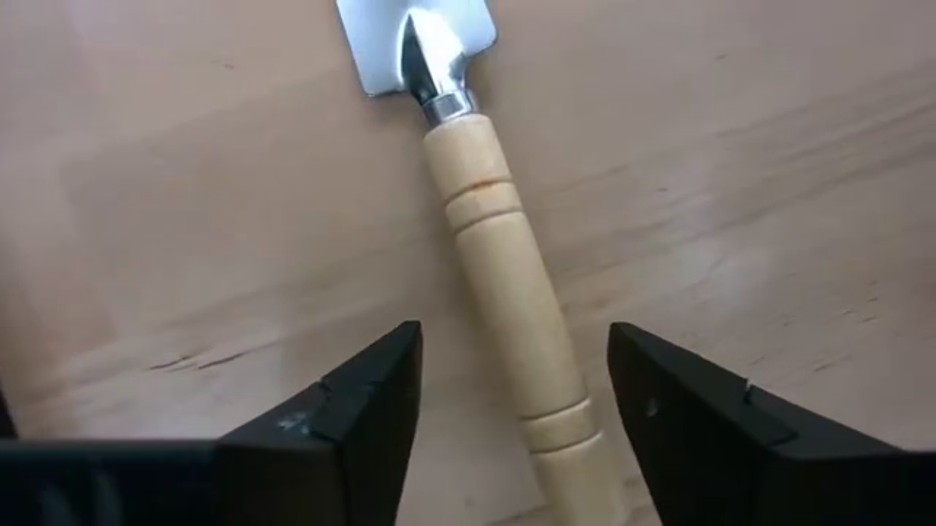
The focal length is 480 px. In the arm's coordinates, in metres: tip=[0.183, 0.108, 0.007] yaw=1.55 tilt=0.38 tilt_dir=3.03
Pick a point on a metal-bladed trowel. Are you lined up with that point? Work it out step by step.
Metal-bladed trowel: pixel (490, 249)
Going straight down, the gripper lands at: (514, 349)
Gap right in the picture ≈ -0.005 m
Gap up in the picture ≈ 0.023 m
Picture right, in the arm's axes = (cos(yaw), sin(yaw)) = (cos(1.55), sin(1.55)) = (0.021, 1.000)
Picture up, in the arm's axes = (-sin(yaw), cos(yaw)) = (-1.000, 0.021)
Move = gap right × picture right + gap up × picture up = -0.005 × (0.021, 1.000) + 0.023 × (-1.000, 0.021) = (-0.023, -0.005) m
Goal = tip + move = (0.183, 0.108) + (-0.023, -0.005) = (0.160, 0.103) m
Distance to move = √((-0.023)² + (-0.005)²) = 0.024 m
Lined up (within 0.02 m)? 0.024 ≥ 0.02, so no
